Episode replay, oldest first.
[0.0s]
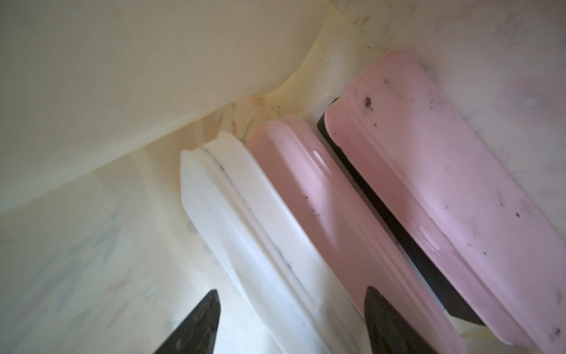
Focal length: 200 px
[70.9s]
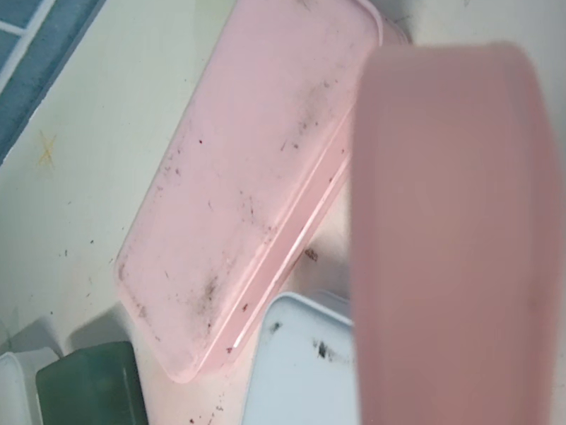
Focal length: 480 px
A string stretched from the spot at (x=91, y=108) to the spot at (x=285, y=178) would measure 23 centimeters.
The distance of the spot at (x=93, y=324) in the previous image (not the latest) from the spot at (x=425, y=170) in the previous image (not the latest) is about 26 centimeters.
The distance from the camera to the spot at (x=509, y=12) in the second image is 19 centimeters.
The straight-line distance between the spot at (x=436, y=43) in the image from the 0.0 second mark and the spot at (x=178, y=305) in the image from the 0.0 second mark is 28 centimeters.
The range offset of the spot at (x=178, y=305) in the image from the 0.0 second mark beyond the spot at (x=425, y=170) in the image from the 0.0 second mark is 4 centimeters.
